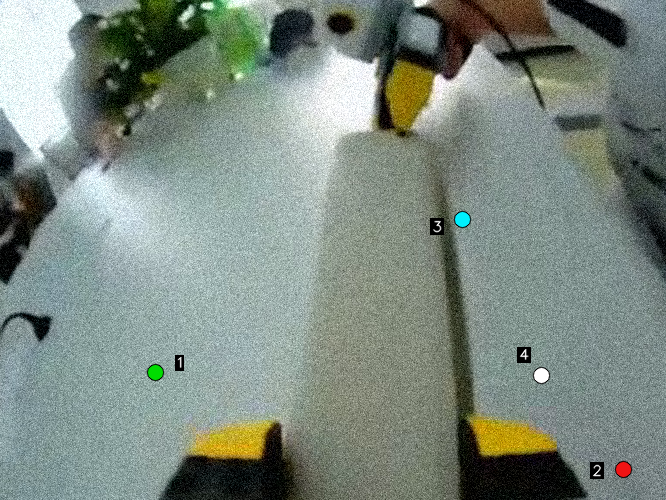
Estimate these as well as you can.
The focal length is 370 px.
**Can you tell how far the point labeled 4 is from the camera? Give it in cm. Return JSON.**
{"result_cm": 12.6}

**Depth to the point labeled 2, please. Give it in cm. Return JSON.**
{"result_cm": 8.4}

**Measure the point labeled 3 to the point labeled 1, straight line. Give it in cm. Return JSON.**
{"result_cm": 22.7}

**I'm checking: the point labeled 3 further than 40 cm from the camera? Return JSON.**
{"result": false}

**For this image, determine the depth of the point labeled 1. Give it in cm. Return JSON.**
{"result_cm": 22.3}

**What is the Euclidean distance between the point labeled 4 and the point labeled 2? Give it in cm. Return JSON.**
{"result_cm": 5.6}

